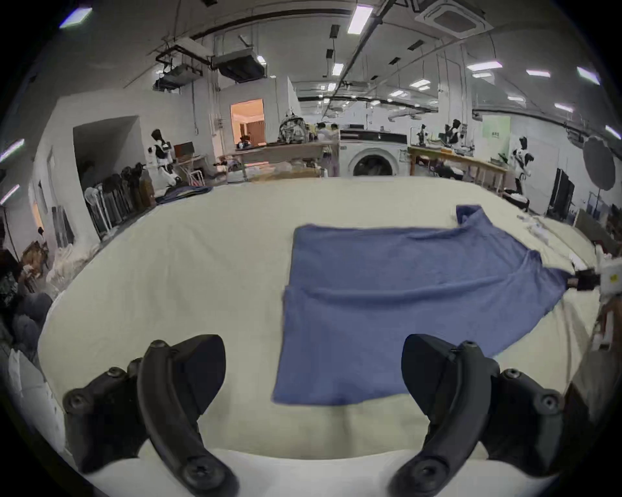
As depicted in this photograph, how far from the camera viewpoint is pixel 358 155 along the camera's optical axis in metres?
1.317

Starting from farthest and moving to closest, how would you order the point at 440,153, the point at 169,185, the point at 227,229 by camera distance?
the point at 169,185 > the point at 440,153 > the point at 227,229

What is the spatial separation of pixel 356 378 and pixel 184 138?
6.374 meters

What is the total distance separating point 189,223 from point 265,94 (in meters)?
6.334

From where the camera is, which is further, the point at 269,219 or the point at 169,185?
the point at 169,185

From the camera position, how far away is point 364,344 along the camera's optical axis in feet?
0.611

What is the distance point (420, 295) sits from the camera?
236mm

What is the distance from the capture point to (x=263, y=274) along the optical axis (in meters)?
0.290

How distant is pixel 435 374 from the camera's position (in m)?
0.063

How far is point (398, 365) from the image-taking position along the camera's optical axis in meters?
0.160

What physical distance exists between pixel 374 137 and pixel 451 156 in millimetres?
811

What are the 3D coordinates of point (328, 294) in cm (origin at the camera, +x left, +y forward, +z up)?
(-2.3, 25.1, -6.3)

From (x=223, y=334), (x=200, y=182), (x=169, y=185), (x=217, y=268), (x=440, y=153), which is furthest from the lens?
(x=200, y=182)

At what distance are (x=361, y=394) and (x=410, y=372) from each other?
0.309 feet

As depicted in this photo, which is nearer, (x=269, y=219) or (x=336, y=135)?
(x=269, y=219)

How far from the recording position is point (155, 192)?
2580mm

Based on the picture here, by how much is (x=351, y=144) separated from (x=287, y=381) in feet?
4.871

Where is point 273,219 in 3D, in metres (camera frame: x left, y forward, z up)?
(0.094, 0.454, 0.075)

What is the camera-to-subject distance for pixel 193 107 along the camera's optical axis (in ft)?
12.506

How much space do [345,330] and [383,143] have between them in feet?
4.887

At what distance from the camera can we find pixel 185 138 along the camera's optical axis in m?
4.025

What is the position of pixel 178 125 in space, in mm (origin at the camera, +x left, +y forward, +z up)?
(3807, 3587, 3539)

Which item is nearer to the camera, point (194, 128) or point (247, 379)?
point (247, 379)
